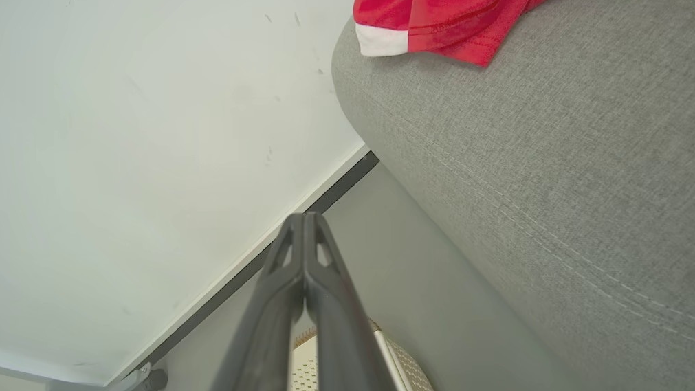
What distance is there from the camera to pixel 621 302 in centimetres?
16.0

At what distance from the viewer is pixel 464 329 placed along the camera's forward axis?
19.35 inches

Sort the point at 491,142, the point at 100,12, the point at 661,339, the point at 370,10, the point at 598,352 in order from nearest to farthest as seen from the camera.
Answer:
the point at 661,339
the point at 598,352
the point at 491,142
the point at 370,10
the point at 100,12

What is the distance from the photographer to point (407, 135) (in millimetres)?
302

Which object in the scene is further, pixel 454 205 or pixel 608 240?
pixel 454 205

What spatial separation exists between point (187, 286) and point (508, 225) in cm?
81.6

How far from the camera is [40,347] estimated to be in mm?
789

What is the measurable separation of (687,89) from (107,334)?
3.693ft

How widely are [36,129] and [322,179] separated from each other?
53.1 cm

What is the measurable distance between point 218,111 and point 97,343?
751 millimetres

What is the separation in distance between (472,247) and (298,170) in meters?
0.51

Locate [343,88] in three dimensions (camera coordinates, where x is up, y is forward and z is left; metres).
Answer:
(0.136, 0.435, 0.006)

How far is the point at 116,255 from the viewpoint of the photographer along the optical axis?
70.8cm

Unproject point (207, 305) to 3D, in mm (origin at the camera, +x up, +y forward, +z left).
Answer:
(-295, 866, 377)

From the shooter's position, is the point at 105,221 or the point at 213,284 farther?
the point at 213,284

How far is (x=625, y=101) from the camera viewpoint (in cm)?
17.0

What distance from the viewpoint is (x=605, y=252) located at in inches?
6.46

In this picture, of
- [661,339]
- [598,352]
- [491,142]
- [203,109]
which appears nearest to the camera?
[661,339]

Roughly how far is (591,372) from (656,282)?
8.0cm

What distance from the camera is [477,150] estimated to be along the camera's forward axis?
9.09 inches

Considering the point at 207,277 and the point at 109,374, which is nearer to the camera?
the point at 207,277

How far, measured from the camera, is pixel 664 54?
165 mm

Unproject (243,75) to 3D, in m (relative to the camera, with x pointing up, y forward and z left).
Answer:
(0.211, 0.589, 0.182)
